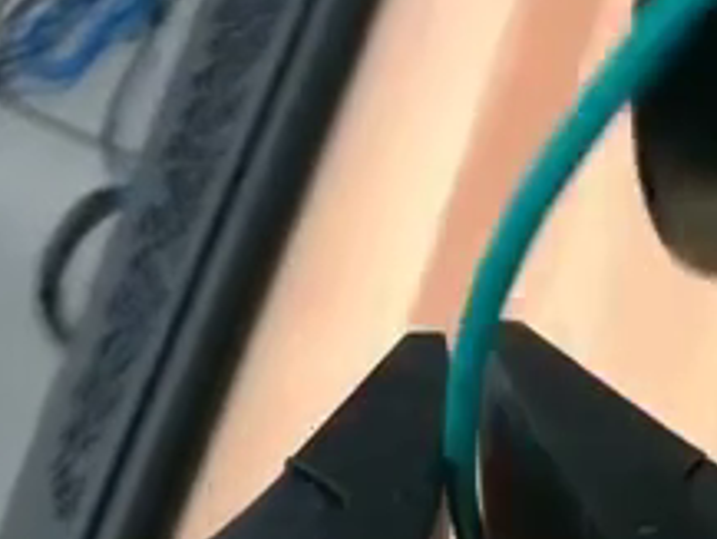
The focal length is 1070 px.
- which one is more distant the point at column 503, row 28 or the point at column 242, row 51
= point at column 242, row 51
- I'd like to know which is nearer the camera: the point at column 579, row 385 or the point at column 417, row 71.
= point at column 579, row 385
- So how far away from us is the point at column 153, row 335 in this picture (mm)?
= 311
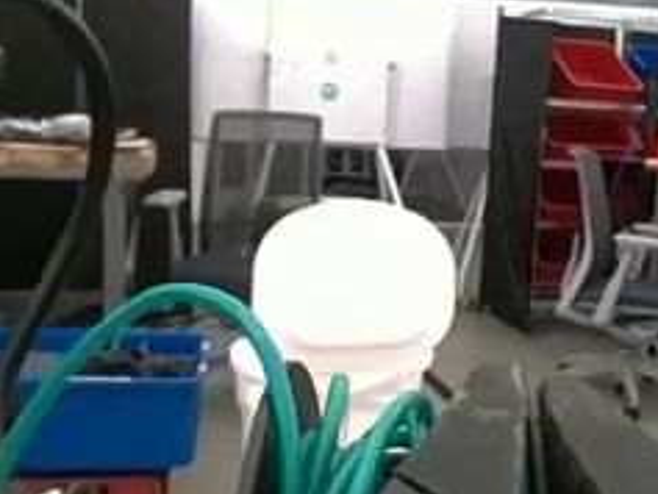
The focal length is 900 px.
- I'd like to know which is nearer the camera: the point at column 614, row 306 or the point at column 520, row 43.
= point at column 614, row 306
- So how far away from us is the point at column 273, row 101 in this picture (mm)?
= 4660
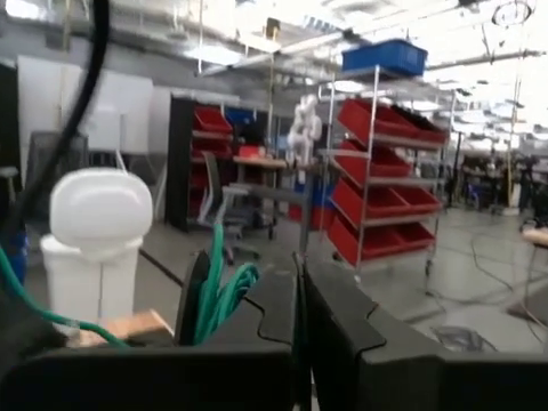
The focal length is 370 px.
- I'd like to know which is nearer the camera: the point at column 259, row 125 or the point at column 184, row 248.
= point at column 184, row 248
- So how far away from us is the point at column 383, row 136 in this picture (mm)?
= 2826
